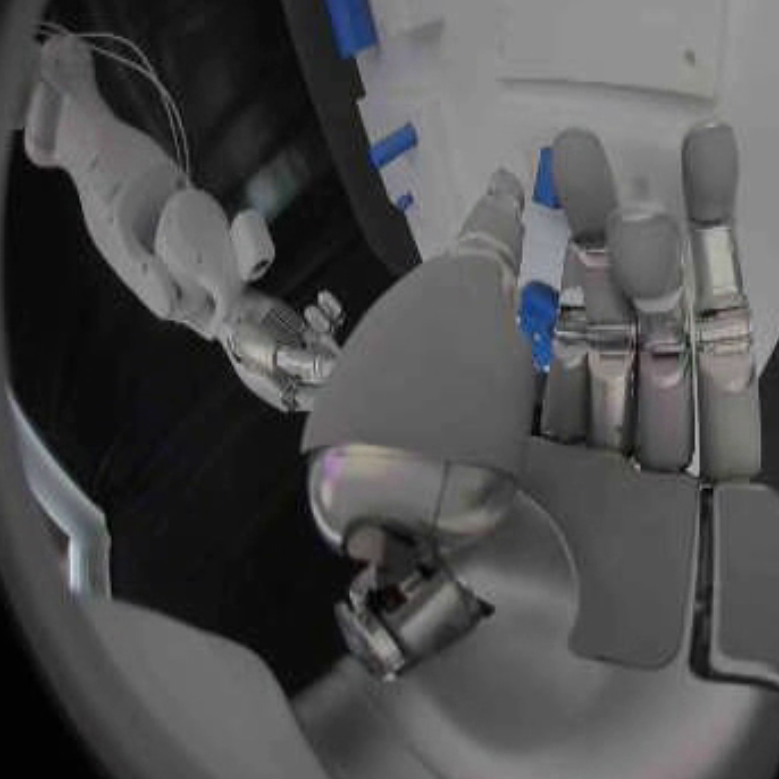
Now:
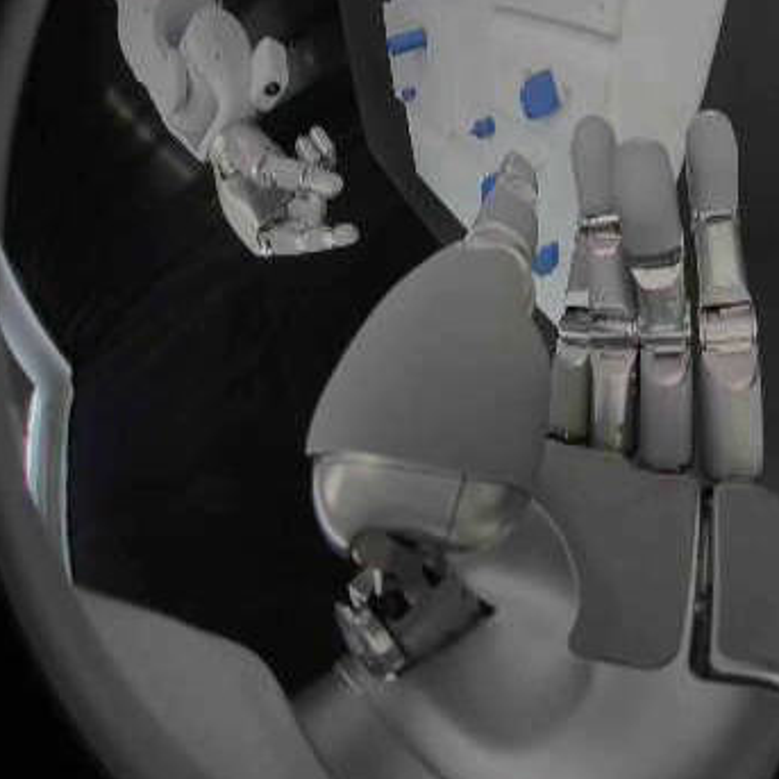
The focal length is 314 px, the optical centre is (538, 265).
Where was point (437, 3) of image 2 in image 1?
[421, 90]
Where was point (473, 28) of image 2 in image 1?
[476, 113]
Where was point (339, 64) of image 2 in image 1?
[326, 170]
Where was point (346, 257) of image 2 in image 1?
hidden
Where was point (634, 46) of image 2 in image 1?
[741, 109]
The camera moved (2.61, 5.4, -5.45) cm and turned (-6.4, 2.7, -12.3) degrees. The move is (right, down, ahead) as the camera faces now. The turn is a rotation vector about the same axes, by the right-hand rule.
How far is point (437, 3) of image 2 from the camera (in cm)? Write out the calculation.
Same point in image 1: (421, 90)
Lens distortion: too large to triangulate
Depth by eye ≈ 24.9 cm
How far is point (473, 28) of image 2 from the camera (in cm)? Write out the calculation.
Same point in image 1: (476, 113)
Lens distortion: too large to triangulate
Depth by eye ≈ 22.7 cm
